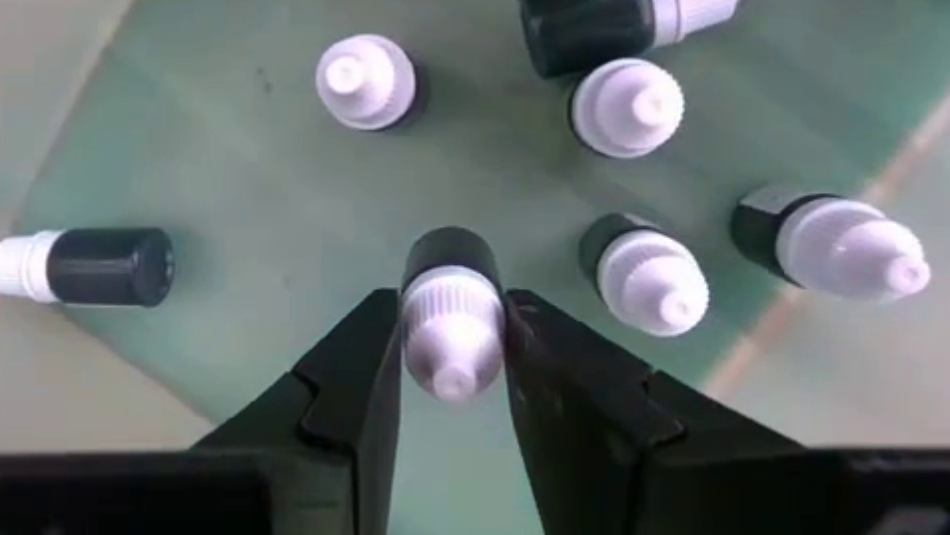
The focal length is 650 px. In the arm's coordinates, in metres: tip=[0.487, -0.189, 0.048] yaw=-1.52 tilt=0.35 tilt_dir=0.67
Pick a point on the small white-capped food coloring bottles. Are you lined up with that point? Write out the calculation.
Small white-capped food coloring bottles: at (450, 322)
Going straight down, the gripper lands at: (459, 312)
Gap right in the picture ≈ 0.000 m
Gap up in the picture ≈ 0.001 m
Picture right, in the arm's axes = (cos(yaw), sin(yaw)) = (cos(-1.52), sin(-1.52)) = (0.051, -0.999)
Picture up, in the arm's axes = (-sin(yaw), cos(yaw)) = (0.999, 0.051)
Move = gap right * picture right + gap up * picture up = 0.000 * (0.051, -0.999) + 0.001 * (0.999, 0.051) = (0.001, 0.000) m
Goal = tip + move = (0.487, -0.189) + (0.001, 0.000) = (0.488, -0.189) m
Distance to move = sqrt(0.001^2 + 0.000^2) = 0.001 m
Lined up (within 0.02 m)? 0.001 < 0.02, so yes
